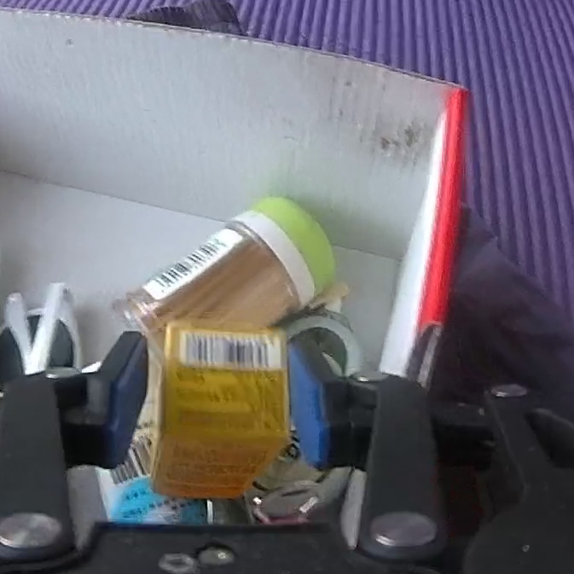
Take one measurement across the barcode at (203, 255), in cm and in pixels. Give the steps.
Physical size ≈ 4.1 cm
Edge pixels: (149, 294), (237, 233)
Apparent size = sqrt((237 - 149)^2 + (294 - 233)^2) = 107 px
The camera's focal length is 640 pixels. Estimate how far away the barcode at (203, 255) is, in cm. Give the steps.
Depth = focal length * physical size / apparent size = 640 * 4.1 / 107 = 24.5 cm
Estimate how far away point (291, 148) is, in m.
0.246
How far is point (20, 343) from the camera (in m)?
0.252
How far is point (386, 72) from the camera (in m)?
0.202
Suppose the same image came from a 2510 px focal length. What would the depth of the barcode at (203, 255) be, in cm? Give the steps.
Depth = focal length * physical size / apparent size = 2510 * 4.1 / 107 = 96.2 cm
